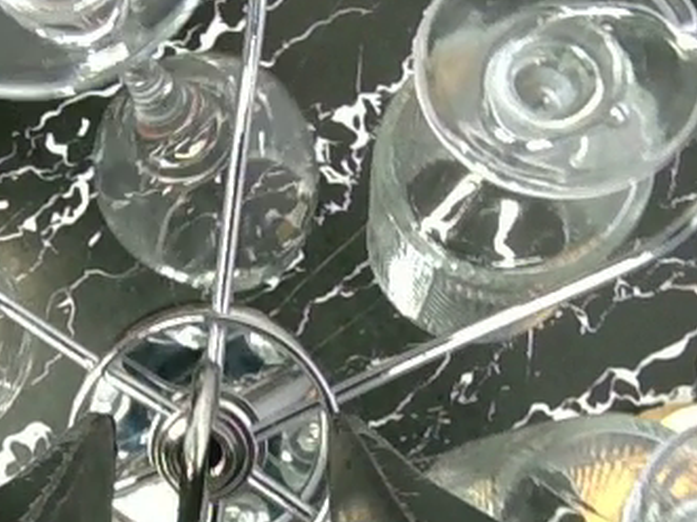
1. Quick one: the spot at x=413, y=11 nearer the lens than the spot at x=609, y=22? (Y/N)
N.
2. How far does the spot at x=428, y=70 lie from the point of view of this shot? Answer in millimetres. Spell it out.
One hundred sixty-eight millimetres.
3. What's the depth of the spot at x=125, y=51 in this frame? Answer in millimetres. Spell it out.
One hundred fifty-eight millimetres.
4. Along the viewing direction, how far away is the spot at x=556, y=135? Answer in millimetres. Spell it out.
One hundred sixty-nine millimetres.
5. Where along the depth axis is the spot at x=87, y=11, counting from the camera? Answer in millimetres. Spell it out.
One hundred fifty-eight millimetres.
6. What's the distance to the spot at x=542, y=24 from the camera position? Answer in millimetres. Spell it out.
One hundred seventy-four millimetres.
